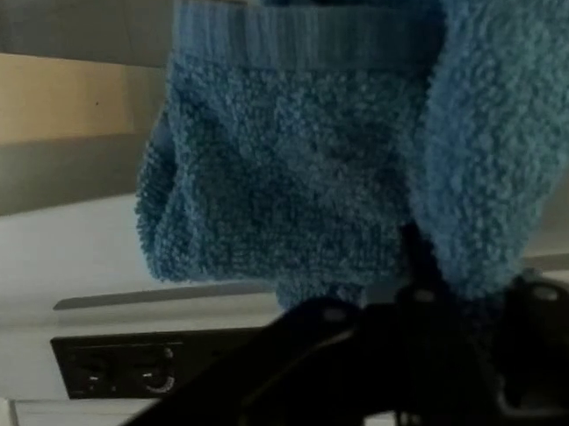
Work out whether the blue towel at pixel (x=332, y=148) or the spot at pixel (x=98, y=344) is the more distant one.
The spot at pixel (x=98, y=344)
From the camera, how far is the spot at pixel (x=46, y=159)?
63.3cm
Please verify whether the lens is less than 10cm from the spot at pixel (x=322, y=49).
No
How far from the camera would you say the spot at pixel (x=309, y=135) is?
14.7cm
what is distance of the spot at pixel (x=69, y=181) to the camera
65.6cm
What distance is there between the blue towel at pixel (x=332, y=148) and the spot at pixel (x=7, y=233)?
21.5cm
